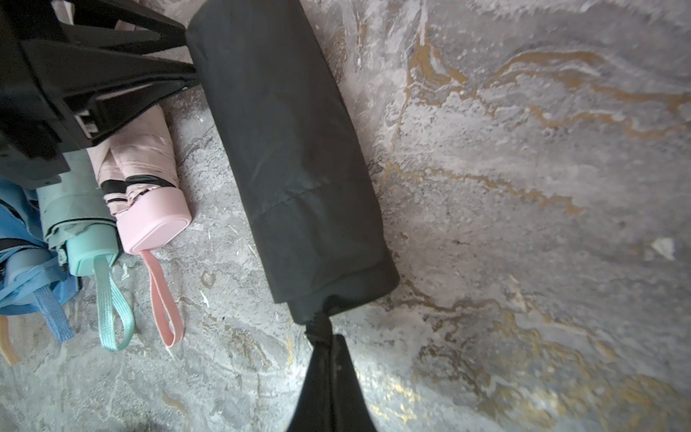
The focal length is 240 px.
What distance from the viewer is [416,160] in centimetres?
11.9

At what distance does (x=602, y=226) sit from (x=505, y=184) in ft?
0.111

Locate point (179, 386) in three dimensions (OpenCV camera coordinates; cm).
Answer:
(-11.4, 12.0, 17.9)

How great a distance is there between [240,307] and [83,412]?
0.231m

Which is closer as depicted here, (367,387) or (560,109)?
(560,109)

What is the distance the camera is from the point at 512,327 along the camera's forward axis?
0.325 ft

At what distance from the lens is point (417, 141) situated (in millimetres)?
119

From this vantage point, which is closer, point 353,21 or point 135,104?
point 353,21

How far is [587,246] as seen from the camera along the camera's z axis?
0.299 feet

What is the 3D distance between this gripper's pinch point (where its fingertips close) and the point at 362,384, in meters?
0.043

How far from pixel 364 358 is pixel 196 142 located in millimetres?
183

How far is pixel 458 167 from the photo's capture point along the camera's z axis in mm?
111

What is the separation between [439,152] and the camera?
115 mm

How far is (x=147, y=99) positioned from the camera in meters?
0.160

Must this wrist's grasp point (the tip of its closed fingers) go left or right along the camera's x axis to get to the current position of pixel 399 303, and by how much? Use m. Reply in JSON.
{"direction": "right", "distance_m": 0.032}

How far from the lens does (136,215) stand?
16.5 cm

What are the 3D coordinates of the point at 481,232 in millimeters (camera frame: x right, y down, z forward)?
(65, 8, 106)

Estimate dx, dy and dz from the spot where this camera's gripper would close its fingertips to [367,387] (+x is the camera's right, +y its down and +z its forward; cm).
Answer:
(1.7, 3.1, 2.6)

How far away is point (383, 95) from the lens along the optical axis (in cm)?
12.8

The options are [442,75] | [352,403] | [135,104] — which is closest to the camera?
[352,403]

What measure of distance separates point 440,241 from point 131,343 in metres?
0.260

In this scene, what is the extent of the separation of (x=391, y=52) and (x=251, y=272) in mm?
146

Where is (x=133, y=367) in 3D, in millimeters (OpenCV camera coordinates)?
(-168, 121, 203)

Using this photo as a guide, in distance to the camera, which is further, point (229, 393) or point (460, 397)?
point (229, 393)

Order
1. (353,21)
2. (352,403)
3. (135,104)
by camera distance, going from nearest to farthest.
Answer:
(352,403) < (353,21) < (135,104)

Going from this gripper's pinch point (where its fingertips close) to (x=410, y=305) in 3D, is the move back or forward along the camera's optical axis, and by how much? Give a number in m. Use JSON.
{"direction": "forward", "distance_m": 0.020}
